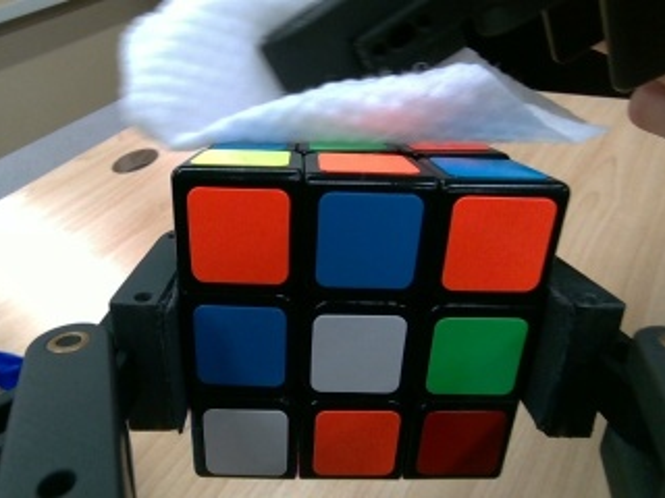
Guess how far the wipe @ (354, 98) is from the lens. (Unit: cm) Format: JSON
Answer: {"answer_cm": 10.3}
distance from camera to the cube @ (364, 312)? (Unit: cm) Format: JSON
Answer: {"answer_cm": 7.7}
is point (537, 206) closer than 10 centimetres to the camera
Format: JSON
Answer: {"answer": true}
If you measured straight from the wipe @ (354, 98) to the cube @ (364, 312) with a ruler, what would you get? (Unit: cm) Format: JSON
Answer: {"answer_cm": 5.2}
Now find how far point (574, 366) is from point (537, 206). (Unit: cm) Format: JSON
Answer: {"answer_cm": 2.7}
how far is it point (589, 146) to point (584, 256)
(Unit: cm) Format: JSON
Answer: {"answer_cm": 12.9}
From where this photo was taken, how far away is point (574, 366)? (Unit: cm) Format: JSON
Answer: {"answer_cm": 7.5}
